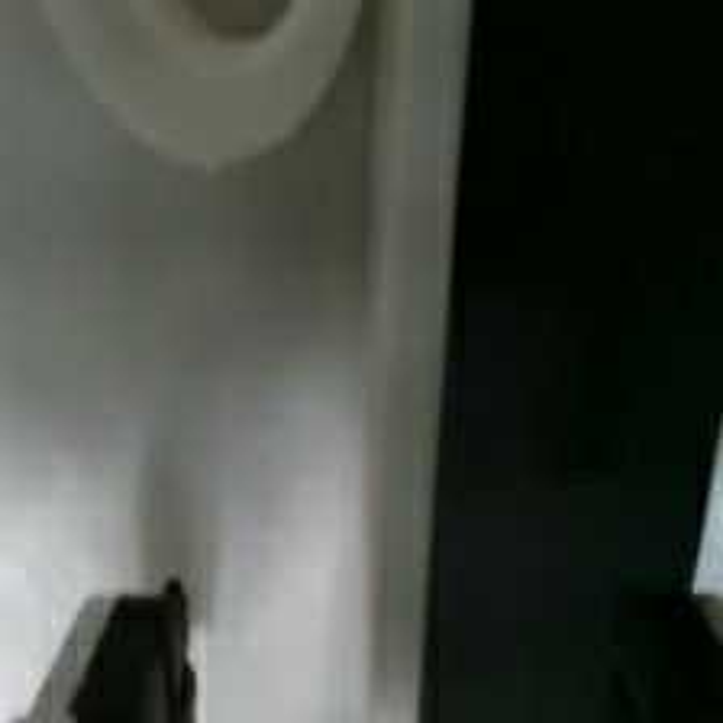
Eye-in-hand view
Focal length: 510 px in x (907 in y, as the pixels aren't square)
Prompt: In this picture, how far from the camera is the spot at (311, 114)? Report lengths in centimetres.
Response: 7.5 centimetres

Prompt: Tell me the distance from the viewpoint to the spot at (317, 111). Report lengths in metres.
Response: 0.075 metres

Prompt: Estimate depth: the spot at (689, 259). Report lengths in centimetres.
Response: 8.2 centimetres

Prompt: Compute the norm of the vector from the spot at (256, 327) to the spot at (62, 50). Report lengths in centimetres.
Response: 3.7 centimetres

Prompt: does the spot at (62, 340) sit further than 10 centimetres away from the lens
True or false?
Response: False

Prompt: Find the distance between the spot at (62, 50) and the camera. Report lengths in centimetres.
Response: 7.7 centimetres

